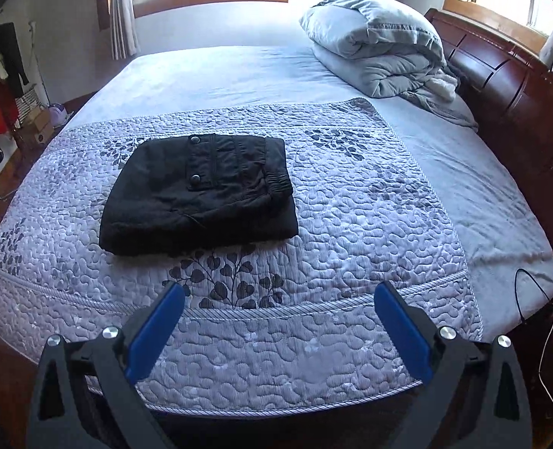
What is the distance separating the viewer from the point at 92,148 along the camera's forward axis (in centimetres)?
53.0

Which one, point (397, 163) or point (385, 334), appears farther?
point (397, 163)

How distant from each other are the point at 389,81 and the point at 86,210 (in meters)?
1.129

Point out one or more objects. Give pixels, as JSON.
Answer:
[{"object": "black cable", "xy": [516, 287]}]

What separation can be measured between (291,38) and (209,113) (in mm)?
1509

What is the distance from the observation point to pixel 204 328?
305 mm

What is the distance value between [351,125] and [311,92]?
26.7cm

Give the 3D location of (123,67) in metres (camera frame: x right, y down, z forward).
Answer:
(-1.406, -1.418, 1.433)

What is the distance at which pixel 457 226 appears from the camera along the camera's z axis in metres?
0.427

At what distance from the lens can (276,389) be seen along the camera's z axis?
0.259 meters

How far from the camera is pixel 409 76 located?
777mm

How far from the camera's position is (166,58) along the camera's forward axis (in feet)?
3.329

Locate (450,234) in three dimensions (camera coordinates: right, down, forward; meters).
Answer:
(0.375, 0.023, 0.405)

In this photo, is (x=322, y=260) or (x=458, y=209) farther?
(x=458, y=209)

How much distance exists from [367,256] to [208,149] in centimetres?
33.2

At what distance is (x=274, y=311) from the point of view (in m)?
0.330

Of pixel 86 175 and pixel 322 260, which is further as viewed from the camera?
pixel 86 175

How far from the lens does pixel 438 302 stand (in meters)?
0.331
